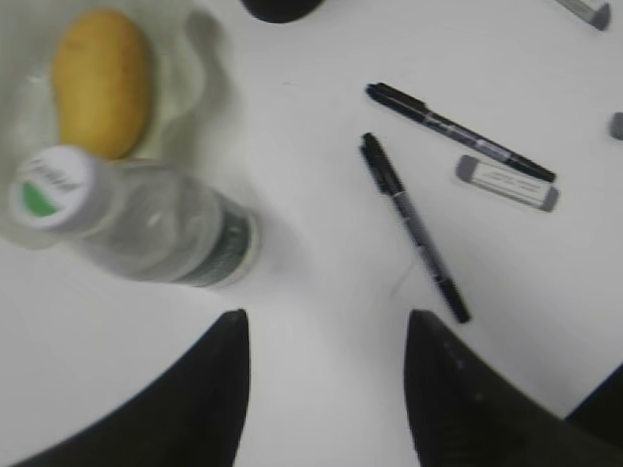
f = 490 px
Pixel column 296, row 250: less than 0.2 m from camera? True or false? False.
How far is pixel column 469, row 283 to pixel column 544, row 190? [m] roughly 0.074 m
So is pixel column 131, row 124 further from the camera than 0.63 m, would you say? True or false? False.
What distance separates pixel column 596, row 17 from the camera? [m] The camera is 0.317 m from pixel column 596, row 17.
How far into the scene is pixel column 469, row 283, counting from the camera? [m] 0.312 m, roughly.
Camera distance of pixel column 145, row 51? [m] Pixel column 145, row 51 sits about 0.367 m away.
